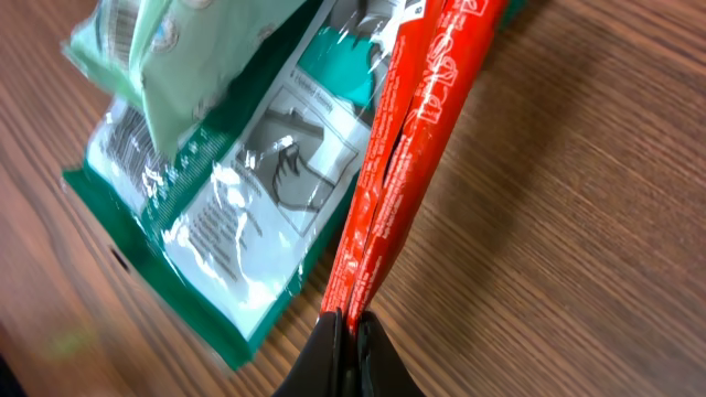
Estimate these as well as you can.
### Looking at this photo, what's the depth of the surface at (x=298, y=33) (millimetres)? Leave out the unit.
142

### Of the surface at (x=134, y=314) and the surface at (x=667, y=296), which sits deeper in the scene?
surface at (x=134, y=314)

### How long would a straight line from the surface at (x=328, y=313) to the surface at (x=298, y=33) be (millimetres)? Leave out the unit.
109

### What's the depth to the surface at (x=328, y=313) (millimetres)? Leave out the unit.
89

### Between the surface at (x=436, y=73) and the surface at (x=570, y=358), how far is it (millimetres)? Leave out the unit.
107

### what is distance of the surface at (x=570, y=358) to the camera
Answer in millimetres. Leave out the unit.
120

